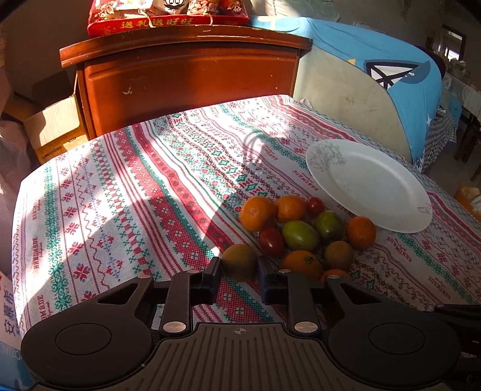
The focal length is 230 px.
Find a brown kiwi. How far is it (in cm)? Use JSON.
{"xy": [239, 261], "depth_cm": 14.7}
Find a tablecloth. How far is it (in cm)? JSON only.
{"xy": [120, 195], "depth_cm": 21.7}
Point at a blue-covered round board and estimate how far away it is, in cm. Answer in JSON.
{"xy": [375, 87], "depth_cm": 32.7}
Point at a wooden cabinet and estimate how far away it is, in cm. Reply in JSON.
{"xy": [186, 75], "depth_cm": 31.3}
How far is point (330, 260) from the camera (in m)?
0.17
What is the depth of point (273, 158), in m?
0.29
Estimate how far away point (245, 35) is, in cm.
30.3
